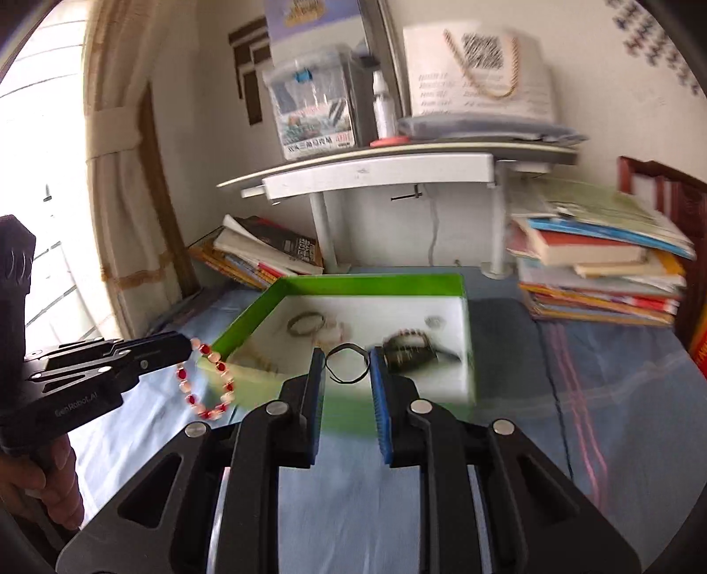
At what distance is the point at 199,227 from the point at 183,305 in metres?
0.194

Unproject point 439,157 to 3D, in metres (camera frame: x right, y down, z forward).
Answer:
(0.082, -0.118, 0.218)

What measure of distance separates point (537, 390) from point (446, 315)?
163 mm

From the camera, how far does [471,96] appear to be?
11.62 inches

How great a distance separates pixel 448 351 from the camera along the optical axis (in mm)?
309

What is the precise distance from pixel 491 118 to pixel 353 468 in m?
0.378

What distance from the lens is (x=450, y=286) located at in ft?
1.136

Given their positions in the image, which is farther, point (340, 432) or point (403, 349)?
point (403, 349)

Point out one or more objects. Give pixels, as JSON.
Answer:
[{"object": "red-and-pink bead bracelet", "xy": [205, 382]}]

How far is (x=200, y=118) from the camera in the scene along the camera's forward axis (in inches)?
20.68

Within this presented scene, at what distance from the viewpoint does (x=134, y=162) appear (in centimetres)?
35.2

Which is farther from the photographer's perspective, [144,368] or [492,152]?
[492,152]

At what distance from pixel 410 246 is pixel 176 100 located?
2.193 ft

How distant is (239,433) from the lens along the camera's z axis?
0.063 meters

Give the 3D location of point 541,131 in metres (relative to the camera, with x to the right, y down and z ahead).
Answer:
(0.201, -0.163, 0.196)

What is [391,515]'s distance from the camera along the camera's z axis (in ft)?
0.512

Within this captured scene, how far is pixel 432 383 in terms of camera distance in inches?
10.75

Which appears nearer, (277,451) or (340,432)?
(277,451)
